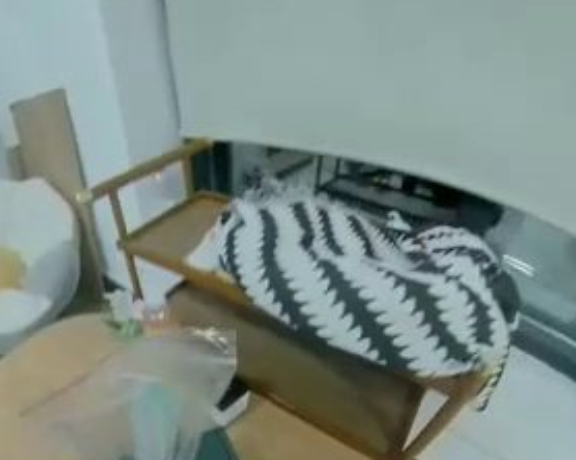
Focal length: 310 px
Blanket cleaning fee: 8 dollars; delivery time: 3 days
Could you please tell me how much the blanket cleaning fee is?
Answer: The blanket cleaning fee is 8 dollars.
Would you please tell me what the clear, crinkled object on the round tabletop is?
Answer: It is a transparent plastic bag.
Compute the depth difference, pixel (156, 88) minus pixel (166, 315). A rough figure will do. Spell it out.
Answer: Fifty-two centimetres
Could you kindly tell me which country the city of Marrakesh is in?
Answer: Morocco
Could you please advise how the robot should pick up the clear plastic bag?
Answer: Gently pinch a loose fold.
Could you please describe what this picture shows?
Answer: A black and white patterned fabric item is draped over a wooden piece of furniture beside a large pale blind, with a round table holding a plastic bag in front and a white chair to the left.
